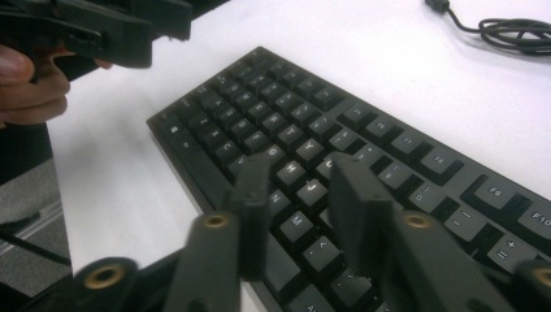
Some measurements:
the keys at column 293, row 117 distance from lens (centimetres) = 19
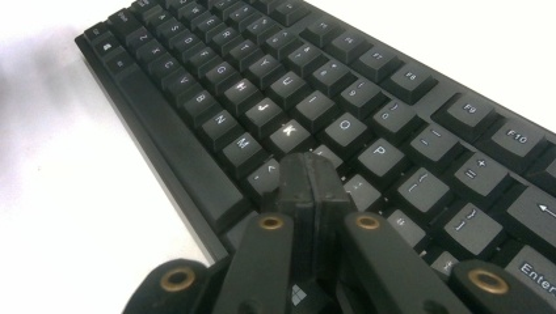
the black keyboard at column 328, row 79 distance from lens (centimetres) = 13
